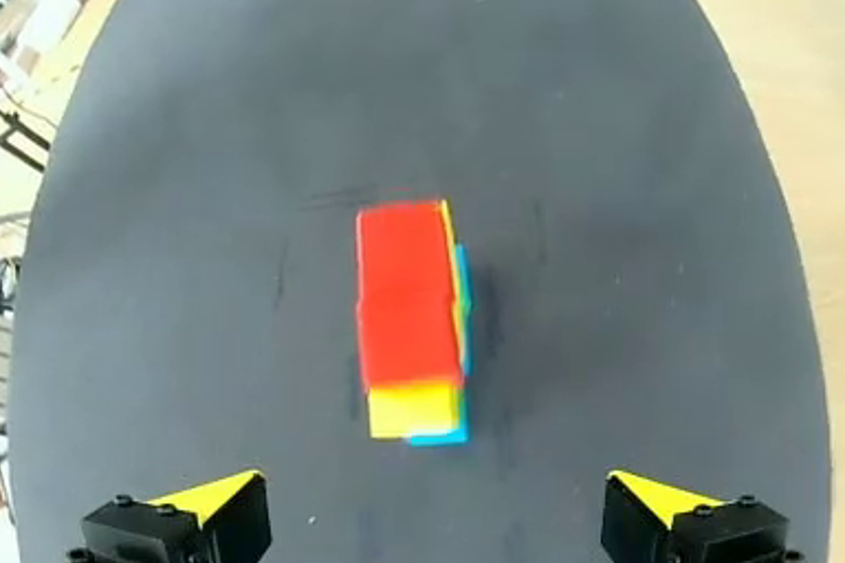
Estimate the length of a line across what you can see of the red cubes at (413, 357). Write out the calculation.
True size ≈ 8.7 cm
Edge pixels: (413, 203), (413, 443)
Apparent size = 443 - 203 = 240 px
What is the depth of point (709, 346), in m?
0.25
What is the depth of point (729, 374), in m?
0.24
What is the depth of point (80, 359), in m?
0.29
